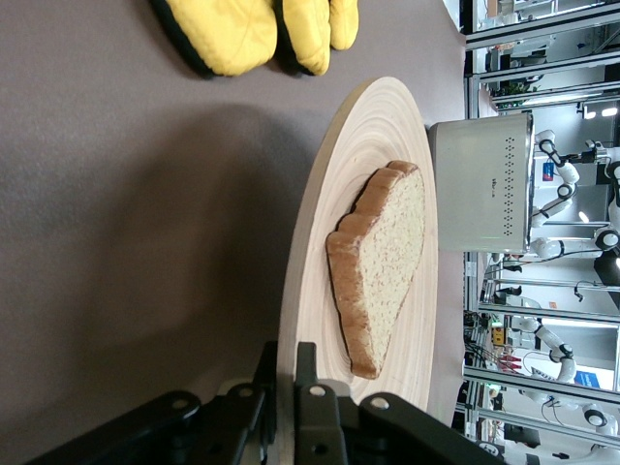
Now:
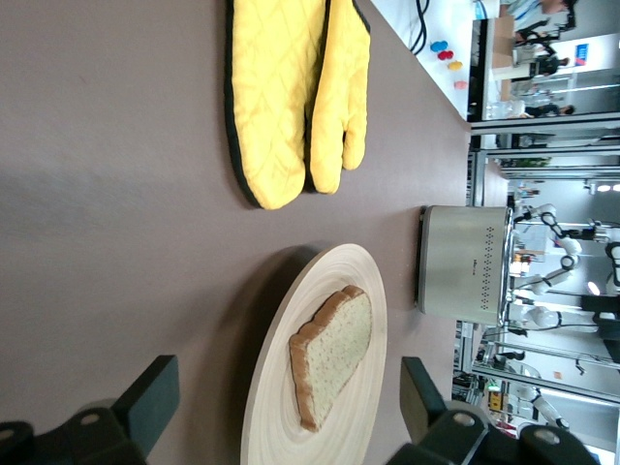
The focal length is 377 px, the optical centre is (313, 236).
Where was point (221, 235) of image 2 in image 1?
[142, 114]
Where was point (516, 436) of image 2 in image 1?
on the gripper
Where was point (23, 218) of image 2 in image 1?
out of view
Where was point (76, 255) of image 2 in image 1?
out of view
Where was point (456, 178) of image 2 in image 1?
[455, 99]
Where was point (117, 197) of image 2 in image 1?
out of view
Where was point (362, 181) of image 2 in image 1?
[358, 77]
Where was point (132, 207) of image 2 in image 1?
out of view
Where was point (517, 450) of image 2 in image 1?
on the gripper
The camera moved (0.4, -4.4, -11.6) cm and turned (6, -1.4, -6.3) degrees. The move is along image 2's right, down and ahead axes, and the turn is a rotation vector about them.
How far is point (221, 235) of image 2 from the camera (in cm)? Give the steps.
Match in image 1: (142, 114)
Lens distortion: small
With the camera's turn undone = (142, 114) rotated by (-6, 1.4, 6.3) degrees = (170, 141)
Disparity in y = 141 - 235 = -94 px
Pixels from centre = 141 - 236 = -95 px
Depth = (focal length × move down - pixels from centre × move ahead) / disparity = (377 × (-4.4) - (-95) × (-11.6)) / (-94) = (-1658.8 - 1102) / (-94) = -2760.8 / (-94) = 29.4 cm
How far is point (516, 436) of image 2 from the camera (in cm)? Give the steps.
Match in image 1: it moves with the camera, so can't triangulate
Depth by eye ≈ 10.4 cm
